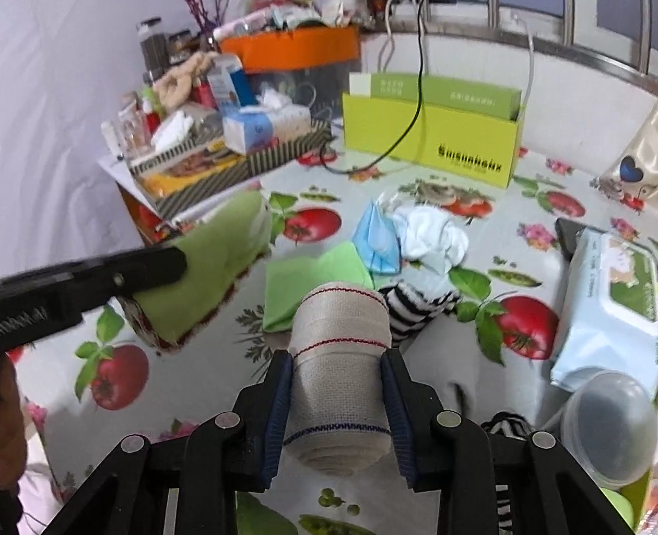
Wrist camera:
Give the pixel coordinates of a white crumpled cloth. (431, 234)
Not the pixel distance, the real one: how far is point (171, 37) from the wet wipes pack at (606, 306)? 47.2in.
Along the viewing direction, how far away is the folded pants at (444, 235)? No folded pants in view.
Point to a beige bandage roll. (340, 339)
